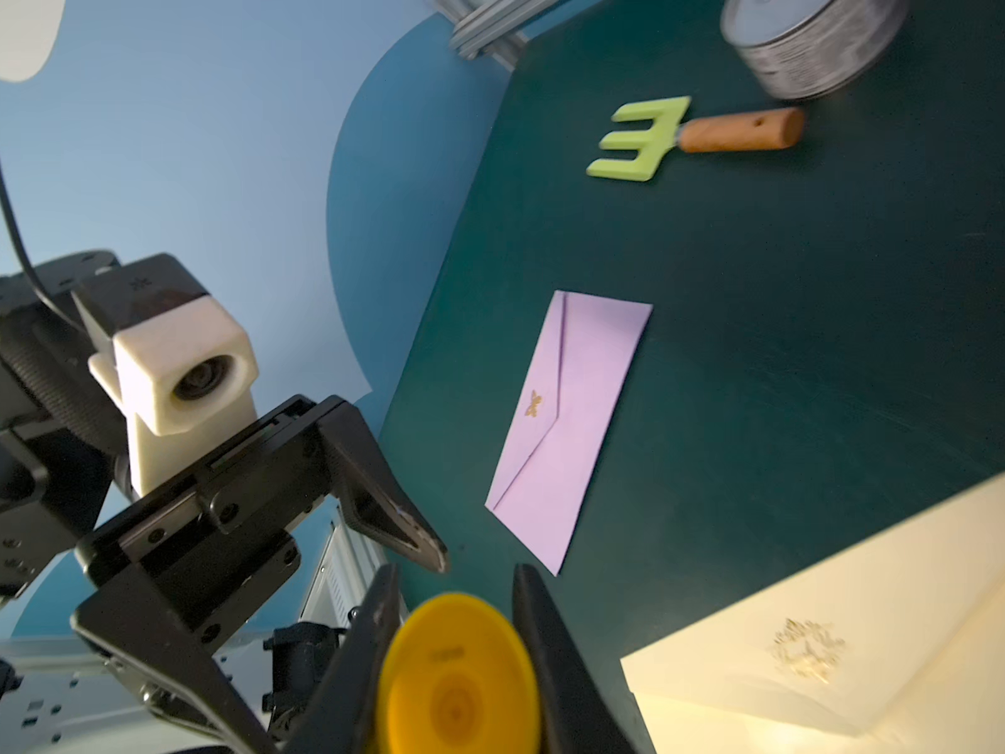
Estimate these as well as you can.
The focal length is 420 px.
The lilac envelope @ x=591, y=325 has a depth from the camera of 0.387 m.
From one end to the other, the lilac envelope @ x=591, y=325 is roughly 0.221 m.
